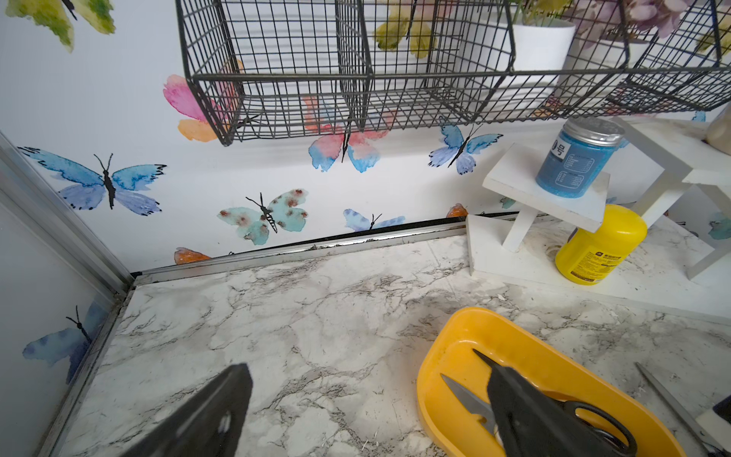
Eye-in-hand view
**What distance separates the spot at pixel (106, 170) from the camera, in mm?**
Somewhere near 340 mm.

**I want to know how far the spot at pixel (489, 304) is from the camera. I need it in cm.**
That's 42.2 cm.

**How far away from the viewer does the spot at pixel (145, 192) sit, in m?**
Its depth is about 0.371 m.

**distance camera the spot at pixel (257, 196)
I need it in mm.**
I'd say 423 mm.

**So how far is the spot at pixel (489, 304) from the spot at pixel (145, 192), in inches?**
roughly 21.7 in

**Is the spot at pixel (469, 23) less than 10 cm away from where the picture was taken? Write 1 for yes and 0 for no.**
0

